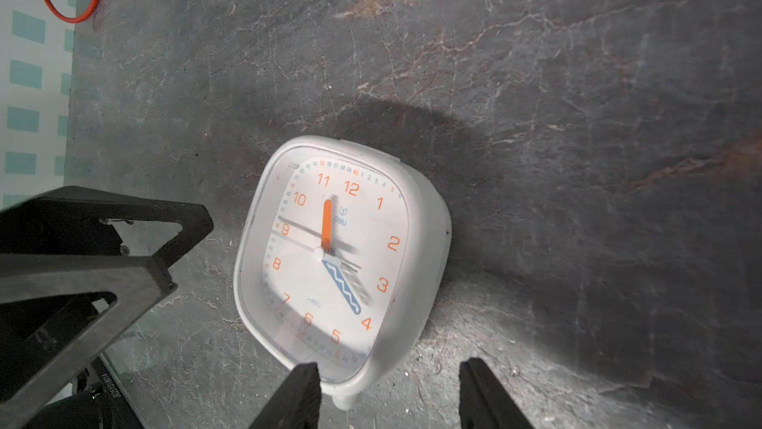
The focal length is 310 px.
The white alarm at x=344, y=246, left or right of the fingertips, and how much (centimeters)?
2.0 cm left.

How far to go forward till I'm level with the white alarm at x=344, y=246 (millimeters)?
49 mm.

